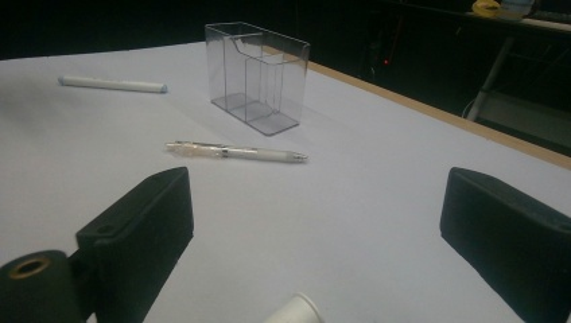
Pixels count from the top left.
Estimate how far from the lens the spot at (502, 271) is.
A. 2.4 cm
B. 1.4 cm
C. 4.0 cm
D. 6.8 cm
D
Can you tell how far the spot at (278, 57) is from the camera?
A. 36.1 cm
B. 12.9 cm
C. 21.6 cm
A
What distance is the spot at (307, 15) from the camera at?
A. 148.6 cm
B. 263.6 cm
A
Give me the range from the camera to the spot at (527, 306).
A. 6.3 cm
B. 3.6 cm
A
How far is the spot at (341, 144) from me, looking through this camera?
A. 78.1 cm
B. 35.2 cm
C. 52.5 cm
B
Find the difference in distance from the camera, the spot at (229, 88) versus the spot at (131, 203).
A. 52.1 cm
B. 29.1 cm
B
The spot at (278, 57) from the spot at (307, 15), distance?
A. 57.9 cm
B. 192.3 cm
C. 128.9 cm
D. 86.4 cm
C
